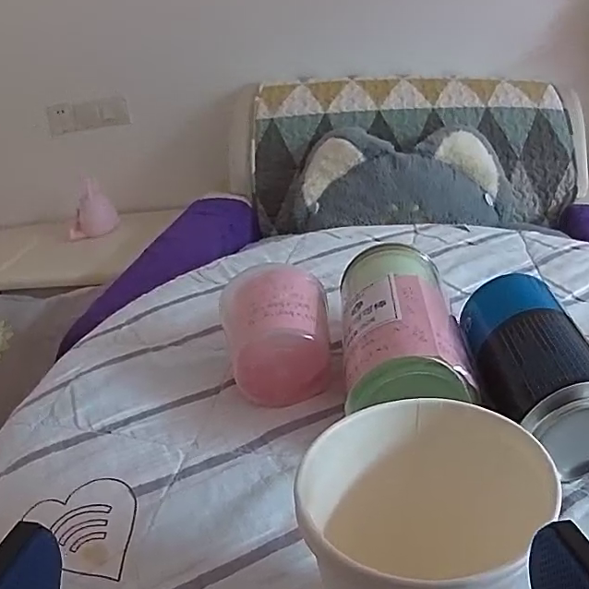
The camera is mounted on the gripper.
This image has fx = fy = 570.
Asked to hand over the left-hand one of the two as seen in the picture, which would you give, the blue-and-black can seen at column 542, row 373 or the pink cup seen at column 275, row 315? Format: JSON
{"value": "the pink cup"}
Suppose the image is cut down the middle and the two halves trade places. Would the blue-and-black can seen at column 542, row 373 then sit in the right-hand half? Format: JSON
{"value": "no"}
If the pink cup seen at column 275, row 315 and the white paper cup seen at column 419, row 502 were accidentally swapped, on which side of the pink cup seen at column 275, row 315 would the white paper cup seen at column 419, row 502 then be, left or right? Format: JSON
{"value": "left"}
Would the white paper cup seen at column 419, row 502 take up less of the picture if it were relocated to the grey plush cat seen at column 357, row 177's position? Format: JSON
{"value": "yes"}
